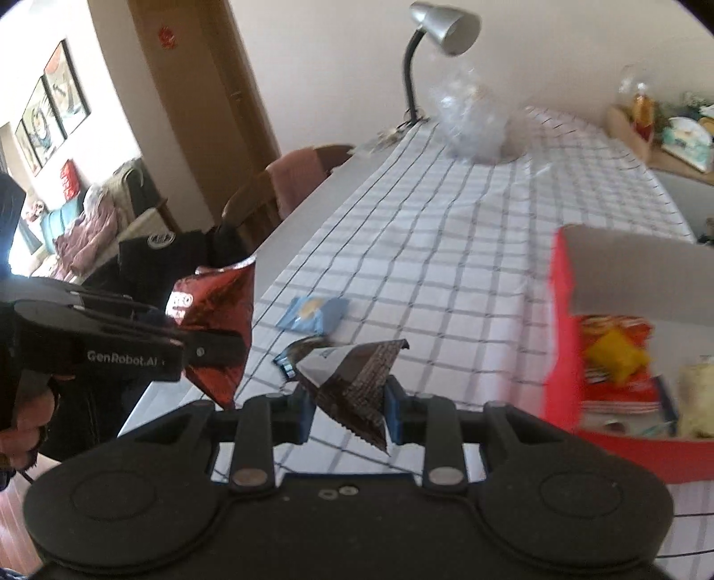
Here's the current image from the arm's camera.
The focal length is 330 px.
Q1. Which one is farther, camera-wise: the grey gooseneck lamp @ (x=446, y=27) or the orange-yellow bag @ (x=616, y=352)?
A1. The grey gooseneck lamp

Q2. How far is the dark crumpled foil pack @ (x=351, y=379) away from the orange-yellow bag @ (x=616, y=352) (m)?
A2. 0.260 m

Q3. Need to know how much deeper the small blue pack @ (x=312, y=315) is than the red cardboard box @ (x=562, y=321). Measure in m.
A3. 0.168 m

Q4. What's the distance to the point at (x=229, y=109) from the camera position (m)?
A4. 2.208 m

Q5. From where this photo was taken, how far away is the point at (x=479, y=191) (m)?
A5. 0.568 m

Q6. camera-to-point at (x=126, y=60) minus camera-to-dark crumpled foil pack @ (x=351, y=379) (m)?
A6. 1.149 m

